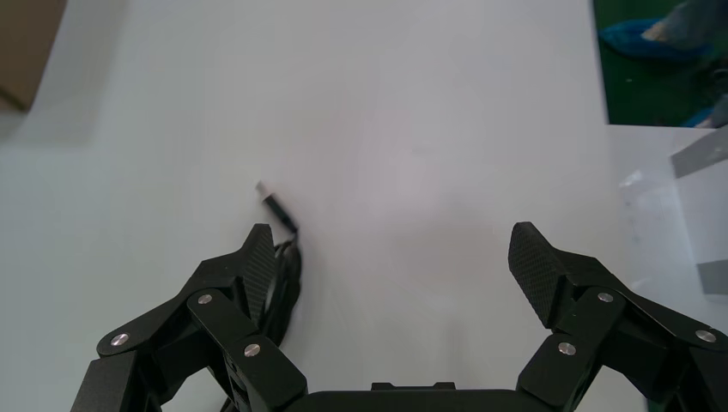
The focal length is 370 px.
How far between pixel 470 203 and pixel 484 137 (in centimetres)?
4.7

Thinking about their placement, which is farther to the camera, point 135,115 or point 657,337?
point 135,115

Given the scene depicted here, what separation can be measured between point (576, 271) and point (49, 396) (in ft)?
0.859

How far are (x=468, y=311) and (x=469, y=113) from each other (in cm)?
12.8

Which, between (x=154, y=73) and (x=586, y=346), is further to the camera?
(x=154, y=73)

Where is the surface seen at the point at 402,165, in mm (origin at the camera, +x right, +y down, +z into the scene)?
(24, -29, 239)

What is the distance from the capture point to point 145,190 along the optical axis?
23.1cm

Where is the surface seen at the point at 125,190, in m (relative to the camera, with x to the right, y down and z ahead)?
(-0.149, -0.012, 0.230)

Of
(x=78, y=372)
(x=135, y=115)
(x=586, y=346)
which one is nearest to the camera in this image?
(x=586, y=346)

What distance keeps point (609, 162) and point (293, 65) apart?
22.0 cm

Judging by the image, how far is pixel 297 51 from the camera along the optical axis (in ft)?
0.854

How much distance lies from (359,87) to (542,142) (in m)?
0.127

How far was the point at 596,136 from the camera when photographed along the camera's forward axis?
0.247 m

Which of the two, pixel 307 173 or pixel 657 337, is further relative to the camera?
pixel 307 173

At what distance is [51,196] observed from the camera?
0.228m

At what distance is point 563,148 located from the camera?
24.4 centimetres

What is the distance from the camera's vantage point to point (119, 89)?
0.816ft

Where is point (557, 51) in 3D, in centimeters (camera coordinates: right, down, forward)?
(13.8, -11.4, 26.5)

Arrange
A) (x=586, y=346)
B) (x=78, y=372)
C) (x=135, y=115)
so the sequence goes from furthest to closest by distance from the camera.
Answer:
(x=135, y=115)
(x=78, y=372)
(x=586, y=346)

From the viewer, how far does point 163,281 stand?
216 mm

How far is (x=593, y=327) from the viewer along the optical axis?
91mm

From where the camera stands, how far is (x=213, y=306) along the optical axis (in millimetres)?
101
